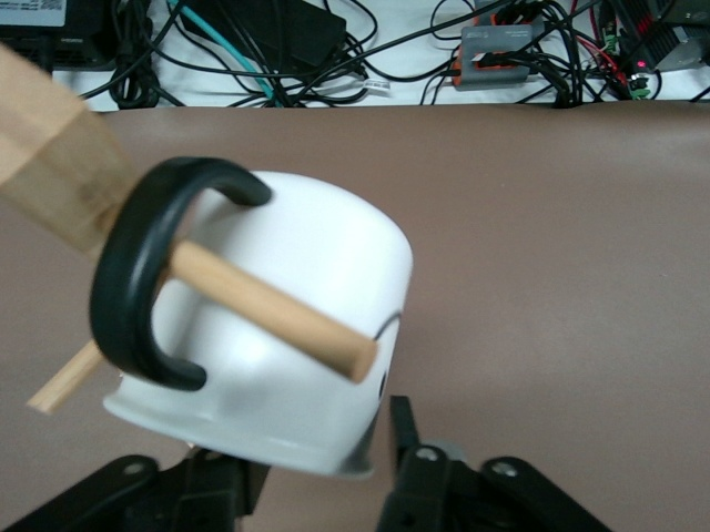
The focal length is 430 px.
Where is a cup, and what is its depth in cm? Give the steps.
Pixel: (264, 403)
Edges: (217, 450), (273, 172)
Size in pixels = √((273 − 217)² + (450 − 172)²) = 284 px
Physical size ≈ 7.5 cm
Distance from the camera = focal length × physical size / size in pixels = 430 × 7.5 / 284 = 11.4 cm
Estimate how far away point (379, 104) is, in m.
0.520
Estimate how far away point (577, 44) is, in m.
0.578
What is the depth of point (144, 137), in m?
0.455
